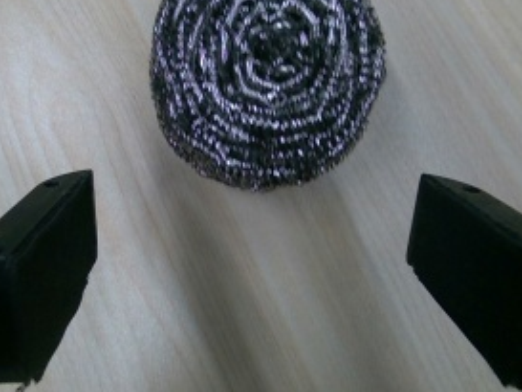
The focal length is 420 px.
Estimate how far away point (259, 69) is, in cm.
9.3
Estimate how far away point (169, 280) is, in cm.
12.9
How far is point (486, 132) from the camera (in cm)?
12.5
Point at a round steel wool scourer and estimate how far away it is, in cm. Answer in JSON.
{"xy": [266, 56], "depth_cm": 9.2}
